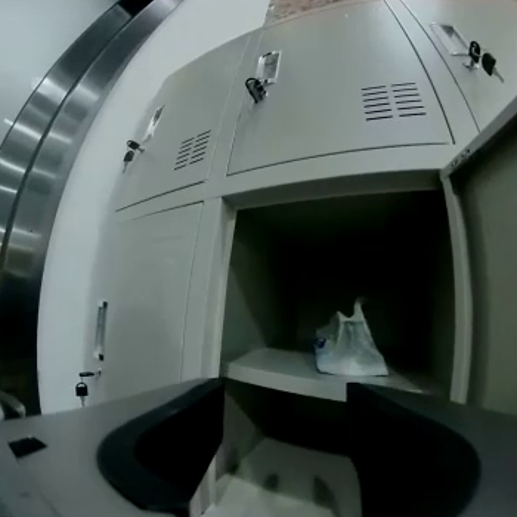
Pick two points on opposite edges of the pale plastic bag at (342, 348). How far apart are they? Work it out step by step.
Physical size ~ 8.1 cm
Opposite edges: (314, 359), (372, 337)
Apparent size = sqrt((372 - 314)**2 + (359 - 337)**2) = 62 px
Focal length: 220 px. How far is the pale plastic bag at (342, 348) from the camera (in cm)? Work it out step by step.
Distance = focal length * physical size / apparent size = 220 * 8.1 / 62 = 28.7 cm
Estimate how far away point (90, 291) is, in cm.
36.5
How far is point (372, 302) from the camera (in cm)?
53.3
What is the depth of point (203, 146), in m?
0.299
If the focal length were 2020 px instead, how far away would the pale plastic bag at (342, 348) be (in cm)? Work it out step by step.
Distance = focal length * physical size / apparent size = 2020 * 8.1 / 62 = 263.9 cm
